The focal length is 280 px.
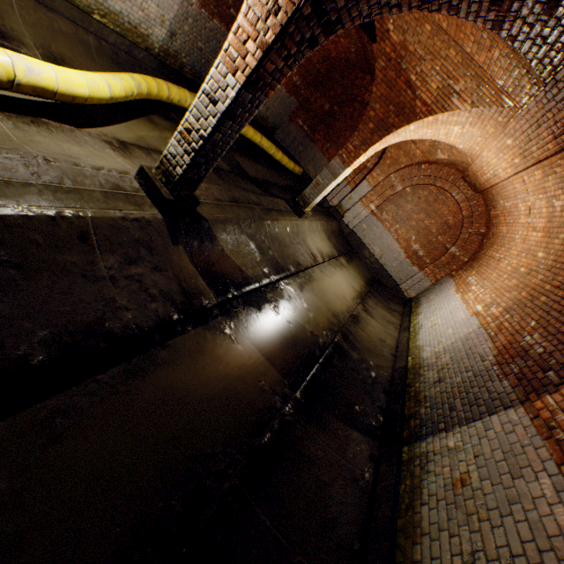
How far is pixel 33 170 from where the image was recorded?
2.73 meters

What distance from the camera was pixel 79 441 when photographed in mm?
2125

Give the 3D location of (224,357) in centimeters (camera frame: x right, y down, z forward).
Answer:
(-74, 97, 362)

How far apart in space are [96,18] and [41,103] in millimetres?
3235

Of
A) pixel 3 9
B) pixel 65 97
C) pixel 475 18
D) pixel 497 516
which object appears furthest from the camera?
pixel 3 9

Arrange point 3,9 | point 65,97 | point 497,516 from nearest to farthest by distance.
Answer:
1. point 497,516
2. point 65,97
3. point 3,9

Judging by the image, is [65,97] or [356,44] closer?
[65,97]

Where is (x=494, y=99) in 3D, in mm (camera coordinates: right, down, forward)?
(3558, -3057, 4715)

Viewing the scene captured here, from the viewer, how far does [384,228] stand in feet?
39.8

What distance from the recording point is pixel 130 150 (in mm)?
4793

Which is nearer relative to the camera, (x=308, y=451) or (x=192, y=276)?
(x=308, y=451)

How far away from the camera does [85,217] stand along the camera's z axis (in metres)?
2.84

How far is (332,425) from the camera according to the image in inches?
157

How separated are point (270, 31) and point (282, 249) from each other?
13.9 feet

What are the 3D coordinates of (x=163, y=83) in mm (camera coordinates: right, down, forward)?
(-2627, -4404, 6250)

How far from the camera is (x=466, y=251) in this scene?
1061 centimetres

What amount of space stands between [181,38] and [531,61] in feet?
24.7

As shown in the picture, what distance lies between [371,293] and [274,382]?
6.93 m

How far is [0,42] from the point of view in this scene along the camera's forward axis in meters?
4.16

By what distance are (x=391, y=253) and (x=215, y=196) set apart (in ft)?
30.2

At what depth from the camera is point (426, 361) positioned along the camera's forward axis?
224 inches

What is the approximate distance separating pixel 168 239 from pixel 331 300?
4718 millimetres
